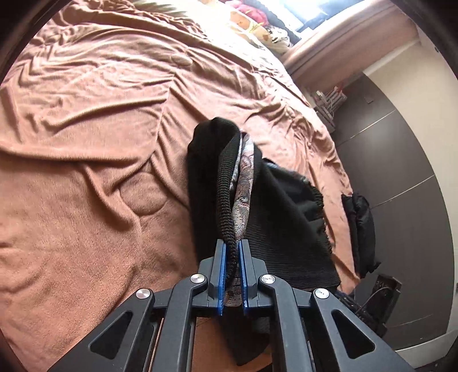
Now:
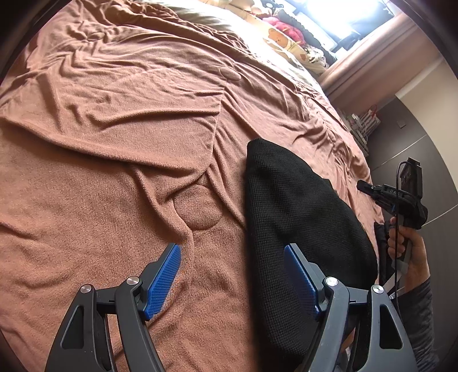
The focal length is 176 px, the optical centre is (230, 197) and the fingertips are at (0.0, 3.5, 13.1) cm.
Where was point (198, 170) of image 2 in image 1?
[142, 158]
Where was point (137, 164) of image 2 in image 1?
[85, 161]
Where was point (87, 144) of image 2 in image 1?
[42, 150]
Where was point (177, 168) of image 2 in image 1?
[121, 159]
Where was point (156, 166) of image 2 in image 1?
[101, 161]
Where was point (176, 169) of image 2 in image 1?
[120, 160]
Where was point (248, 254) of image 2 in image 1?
[194, 235]
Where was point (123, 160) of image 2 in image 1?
[73, 160]
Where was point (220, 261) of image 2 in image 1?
[168, 243]
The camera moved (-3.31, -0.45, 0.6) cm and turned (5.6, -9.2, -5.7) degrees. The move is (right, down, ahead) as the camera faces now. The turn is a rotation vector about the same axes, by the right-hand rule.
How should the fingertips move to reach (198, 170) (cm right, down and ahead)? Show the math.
Match in image 1: (142, 158)
Lens distortion: too large to triangulate
Depth ~ 20.0 cm
Right of the camera = (x - centre x) * depth / focal length = (198 - 230) * 20.0 / 176 = -3.6 cm
Down from the camera = (y - centre y) * depth / focal length = (170 - 197) * 20.0 / 176 = -3.1 cm
Offset = (right, down, depth) - fingertips = (-3.6, -3.1, 20.0) - (0.0, 3.5, 13.1) = (-3.6, -6.6, 6.9) cm
Between the fingers? no
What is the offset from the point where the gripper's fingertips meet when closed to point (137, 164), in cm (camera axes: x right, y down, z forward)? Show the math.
Match in image 1: (85, 161)
Lens distortion: too large to triangulate
Depth ~ 16.5 cm
Right of the camera ~ -9.8 cm
Down from the camera ~ -3.5 cm
Offset = (right, down, depth) - fingertips = (-9.8, -3.5, 16.5) - (0.0, 3.5, 13.1) = (-9.8, -7.0, 3.4) cm
Between the fingers? no
